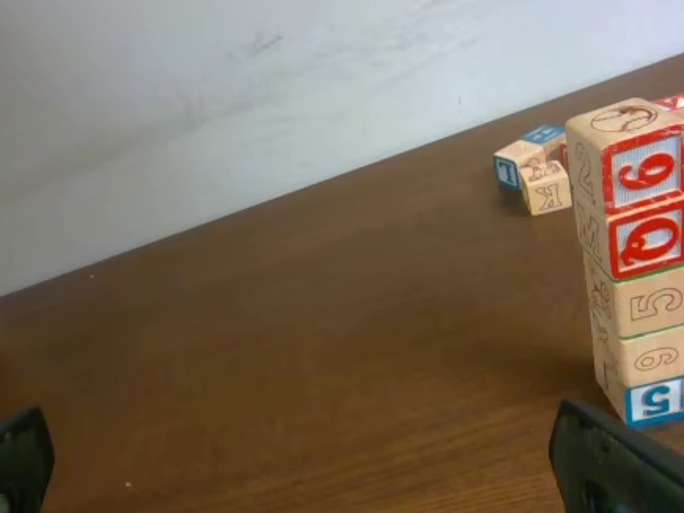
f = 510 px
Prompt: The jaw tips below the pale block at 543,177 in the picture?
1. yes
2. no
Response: 1

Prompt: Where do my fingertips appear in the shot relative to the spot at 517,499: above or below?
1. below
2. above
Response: 2

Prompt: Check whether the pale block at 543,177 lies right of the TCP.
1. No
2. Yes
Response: 2

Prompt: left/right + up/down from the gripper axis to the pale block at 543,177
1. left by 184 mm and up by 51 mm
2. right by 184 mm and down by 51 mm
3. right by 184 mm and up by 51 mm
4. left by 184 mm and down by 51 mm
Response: 2

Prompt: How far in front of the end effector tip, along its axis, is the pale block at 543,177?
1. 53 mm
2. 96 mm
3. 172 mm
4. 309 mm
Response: 4

